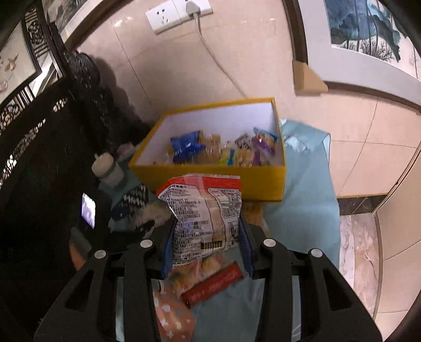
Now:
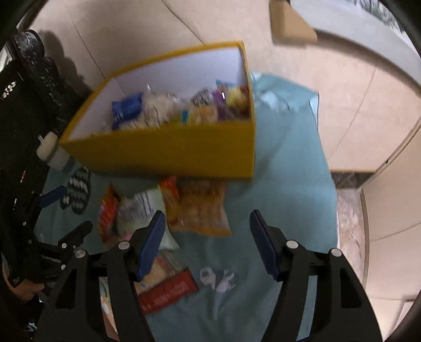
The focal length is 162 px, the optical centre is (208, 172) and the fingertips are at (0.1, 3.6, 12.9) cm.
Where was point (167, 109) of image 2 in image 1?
[217, 148]
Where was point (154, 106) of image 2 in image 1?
[207, 145]
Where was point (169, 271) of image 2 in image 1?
[223, 263]
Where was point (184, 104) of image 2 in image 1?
[230, 144]
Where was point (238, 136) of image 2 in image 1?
[274, 174]
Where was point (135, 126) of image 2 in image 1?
[192, 160]
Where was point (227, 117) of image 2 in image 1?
[263, 157]
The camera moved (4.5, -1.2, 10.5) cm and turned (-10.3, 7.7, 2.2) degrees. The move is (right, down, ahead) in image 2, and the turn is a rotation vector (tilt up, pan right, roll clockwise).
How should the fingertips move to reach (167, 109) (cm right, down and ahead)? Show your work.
Match in image 1: (217, 148)
Lens distortion: too large to triangulate
Estimated depth: about 24.2 cm
Right of the camera: about -6.7 cm
Down from the camera: about -10.2 cm
From the fingertips = (right, down, depth) - fingertips = (-6.7, -10.2, 24.2) - (0.1, 3.6, 12.9) = (-6.8, -13.8, 11.3) cm
Between the fingers? no
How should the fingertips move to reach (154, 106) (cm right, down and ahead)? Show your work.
Match in image 1: (207, 145)
Lens distortion: too large to triangulate
Estimated depth: about 23.9 cm
Right of the camera: about -8.9 cm
Down from the camera: about -10.8 cm
From the fingertips = (right, down, depth) - fingertips = (-8.9, -10.8, 23.9) - (0.1, 3.6, 12.9) = (-9.0, -14.4, 11.0) cm
Between the fingers? no
